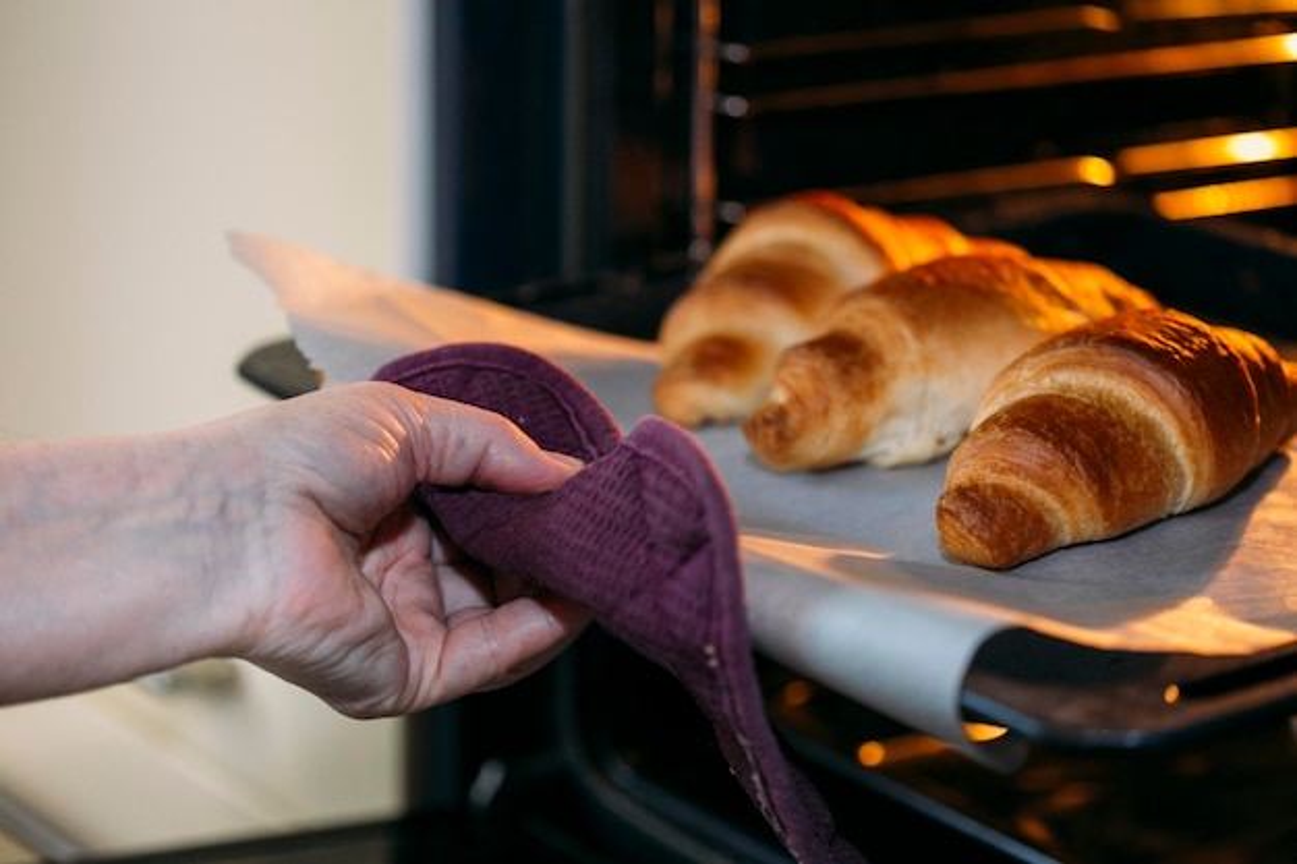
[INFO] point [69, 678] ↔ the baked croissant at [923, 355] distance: 0.28 m
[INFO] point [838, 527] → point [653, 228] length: 0.23 m
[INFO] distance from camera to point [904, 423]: 0.82 m
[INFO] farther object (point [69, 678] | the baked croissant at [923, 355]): the baked croissant at [923, 355]
